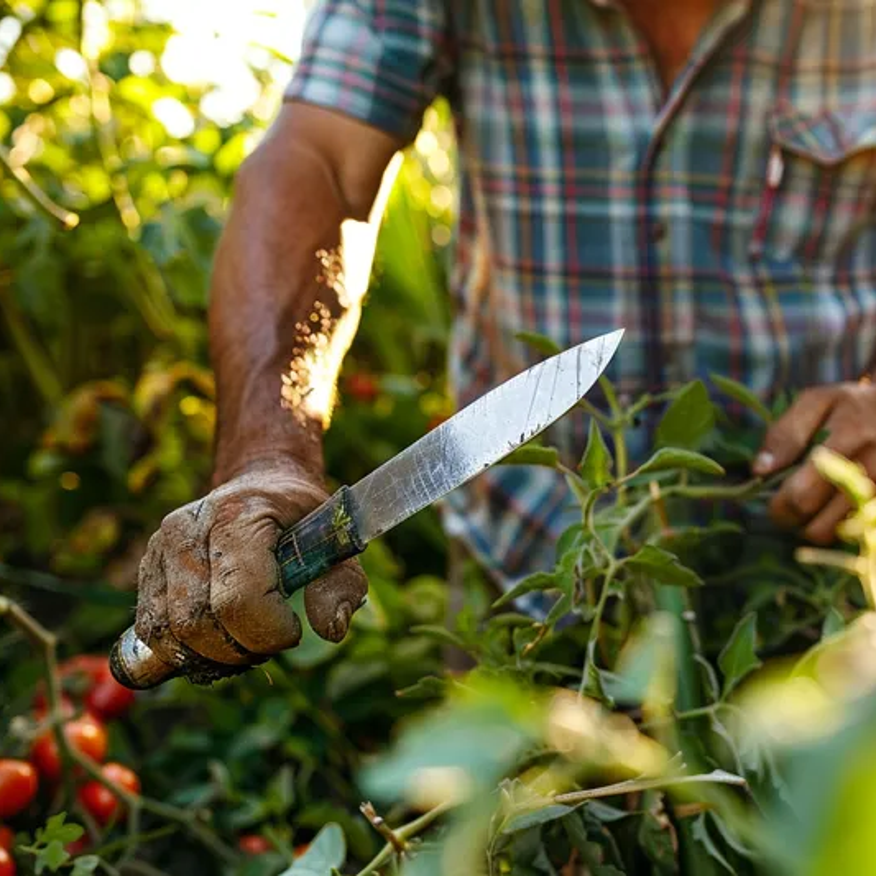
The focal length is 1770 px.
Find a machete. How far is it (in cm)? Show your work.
Position in the image: (411, 482)
Endpoints: (120, 679), (618, 339)
Size in the image = √((618 - 120)² + (679 - 339)²) = 603 px
Physical size ≈ 31.1 cm
Distance = focal length × physical size / size in the image = 1770 × 31.1 / 603 = 91.3 cm
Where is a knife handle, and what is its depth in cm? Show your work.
Position in the image: (295, 576)
Endpoints: (117, 677), (354, 520)
Size in the image = √((354 - 117)² + (677 - 520)²) = 284 px
Physical size ≈ 15.6 cm
Distance = focal length × physical size / size in the image = 1770 × 15.6 / 284 = 97.2 cm
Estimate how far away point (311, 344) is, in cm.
122.7
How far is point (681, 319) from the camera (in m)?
1.484
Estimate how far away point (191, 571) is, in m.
0.982
